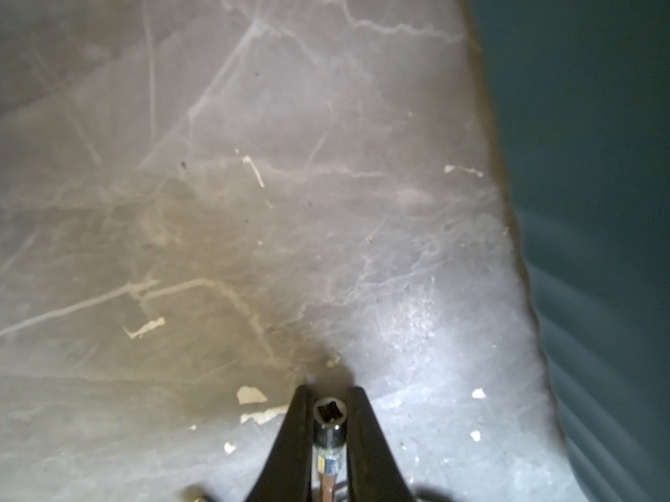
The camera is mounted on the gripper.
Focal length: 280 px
Does the point at [327, 175] appear deeper in the image than the point at [546, 367]?
no
Is the gap between the camera and the point at [284, 185] smaller than 10 cm?
yes
quick q: the point at [24, 392] under 6 cm from the cam?
no
Checking: how far is the point at [291, 371] from my camera right now? Answer in cm.
9.5 cm
Camera distance of the point at [248, 233]? Answer in cm.
8.2 cm
I want to know how far the point at [356, 471] is from the camera. Answer in cm.
6.8 cm
How distant is the point at [327, 175] from the point at [546, 367]? Answer in cm.
10.3 cm
